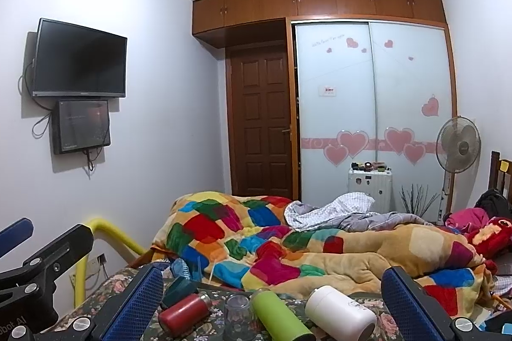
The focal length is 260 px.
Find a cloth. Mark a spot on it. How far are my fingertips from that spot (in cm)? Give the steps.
Where the fingertips would meet: pixel (271, 268), depth ≈ 12.9 cm
Cloth: pixel (302, 216), depth ≈ 128.3 cm
Forward = object depth - fingertip depth = 128.3 - 12.9 = 115.4 cm
Right of the fingertips ≈ 16.2 cm
Down from the fingertips ≈ 6.5 cm
Total distance = √(forward² + right² + down²) = √(115.4² + 16.2² + 6.5²) = 116.7 cm
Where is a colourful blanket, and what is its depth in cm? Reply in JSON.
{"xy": [239, 239], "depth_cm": 112.3}
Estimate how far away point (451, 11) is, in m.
1.467
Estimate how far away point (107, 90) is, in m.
1.300
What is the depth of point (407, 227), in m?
0.823
